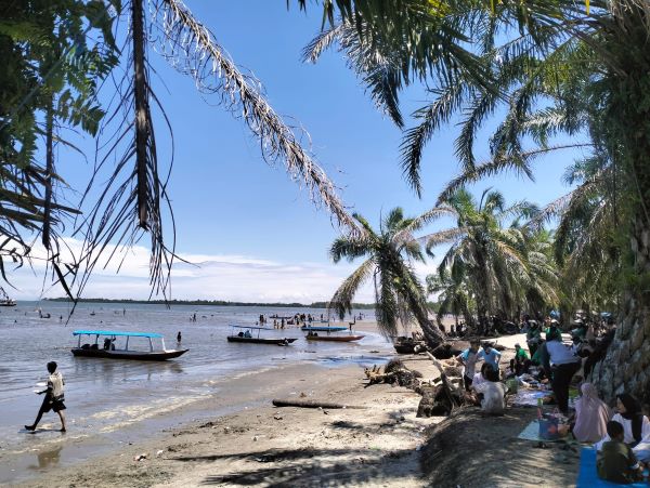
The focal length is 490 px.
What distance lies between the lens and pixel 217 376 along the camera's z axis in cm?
2453

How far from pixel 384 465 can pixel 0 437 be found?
411 inches

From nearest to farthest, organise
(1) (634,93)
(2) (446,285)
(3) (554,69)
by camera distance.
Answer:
(1) (634,93)
(3) (554,69)
(2) (446,285)

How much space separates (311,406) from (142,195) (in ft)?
45.9

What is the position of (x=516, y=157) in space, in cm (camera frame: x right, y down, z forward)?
(453, -205, 1173)

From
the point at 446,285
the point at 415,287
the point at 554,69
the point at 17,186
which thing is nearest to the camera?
the point at 17,186

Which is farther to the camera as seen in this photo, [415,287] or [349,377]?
[349,377]

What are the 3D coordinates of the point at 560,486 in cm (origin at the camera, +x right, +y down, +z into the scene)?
(243, 251, 511)

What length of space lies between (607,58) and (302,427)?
9.42m

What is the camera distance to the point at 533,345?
46.4 ft

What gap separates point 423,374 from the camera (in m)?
18.6

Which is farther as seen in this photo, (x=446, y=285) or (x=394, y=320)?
(x=446, y=285)

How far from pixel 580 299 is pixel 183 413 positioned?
18.0m

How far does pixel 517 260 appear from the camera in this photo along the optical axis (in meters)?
24.3

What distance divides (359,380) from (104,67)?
777 inches

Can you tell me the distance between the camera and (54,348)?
3628cm

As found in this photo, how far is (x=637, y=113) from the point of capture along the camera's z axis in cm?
681

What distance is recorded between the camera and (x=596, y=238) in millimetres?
13188

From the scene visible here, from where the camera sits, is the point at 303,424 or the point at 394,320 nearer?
the point at 303,424

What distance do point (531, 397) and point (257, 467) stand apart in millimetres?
5442

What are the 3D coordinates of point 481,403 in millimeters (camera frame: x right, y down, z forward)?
(2886, 2936, 9117)

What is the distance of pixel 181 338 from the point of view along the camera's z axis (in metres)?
49.1

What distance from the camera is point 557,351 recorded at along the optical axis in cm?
816
